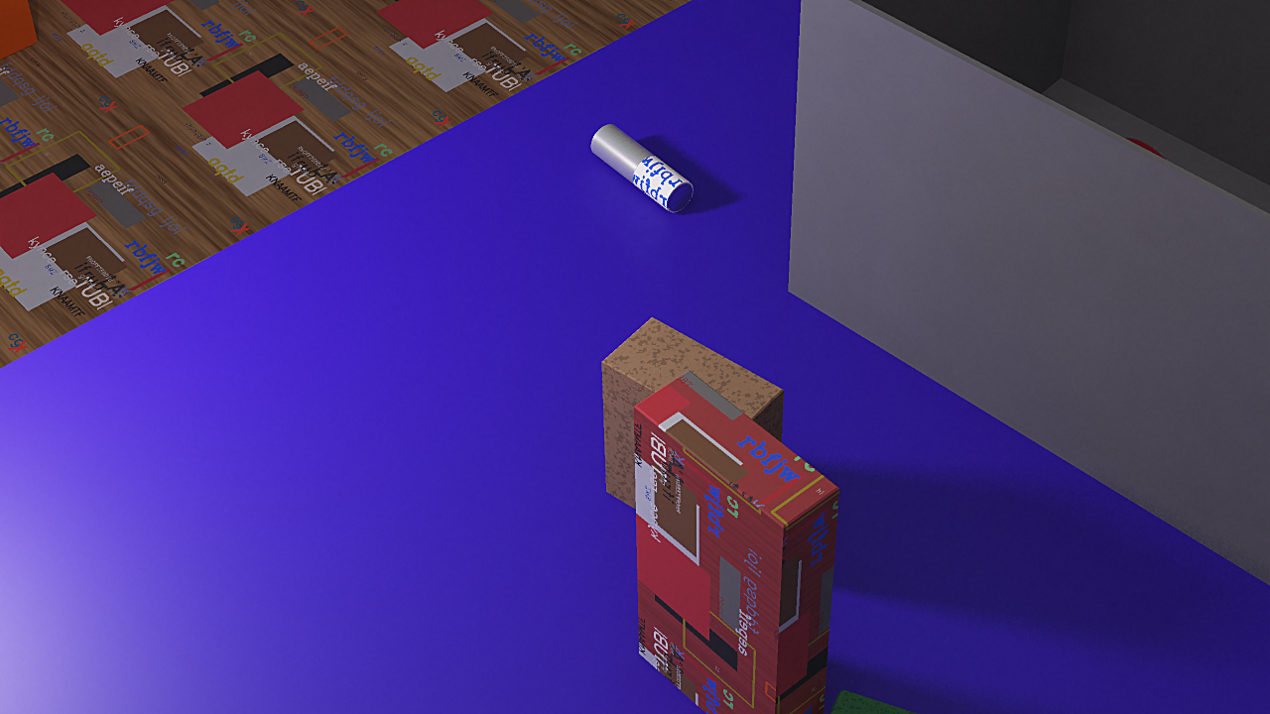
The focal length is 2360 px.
- Could you estimate how much farther the battery at [642, 168] is from the camera than the surface at [1264, 227] in cm?
- 33.2 centimetres
- Looking at this photo, what's the depth of the surface at [837, 580] in cm?
- 119.4 centimetres
- Measure the straight-line distance from the battery at [642, 168] to the surface at [134, 153]. Answer in cm.
- 128.6 centimetres
- How far back is the surface at [840, 242] relative to the surface at [698, 657], as seen by the camera in cm?
- 16.9 centimetres
